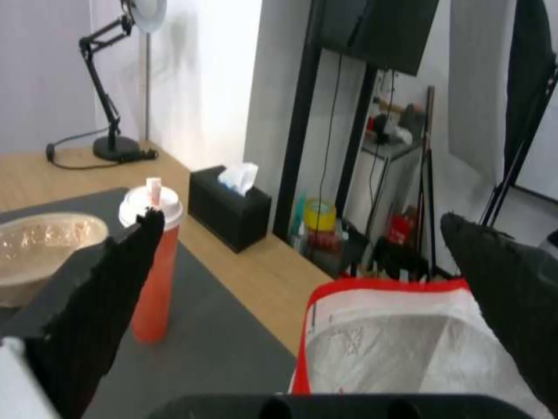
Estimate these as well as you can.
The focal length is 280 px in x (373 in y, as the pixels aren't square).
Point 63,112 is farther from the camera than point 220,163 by 30.3 centimetres.
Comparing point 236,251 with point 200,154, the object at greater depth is point 200,154.
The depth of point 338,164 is 132.2 centimetres.
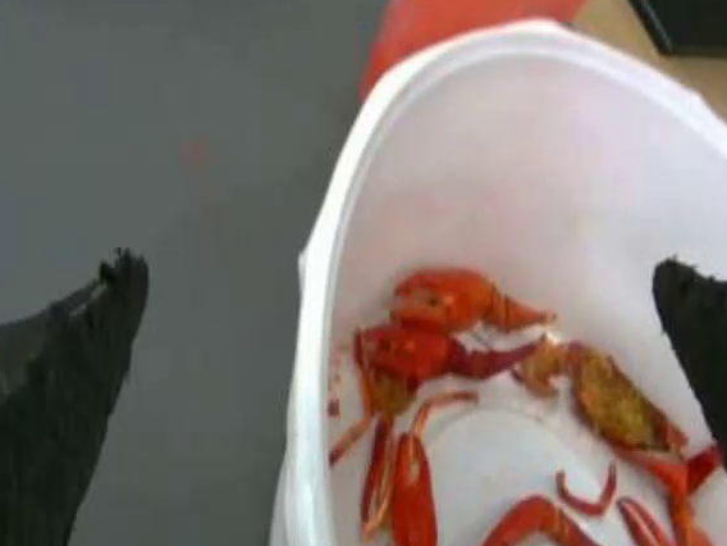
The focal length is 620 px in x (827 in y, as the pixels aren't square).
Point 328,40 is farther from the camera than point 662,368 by 4.3 centimetres.
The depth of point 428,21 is 24.1 centimetres.
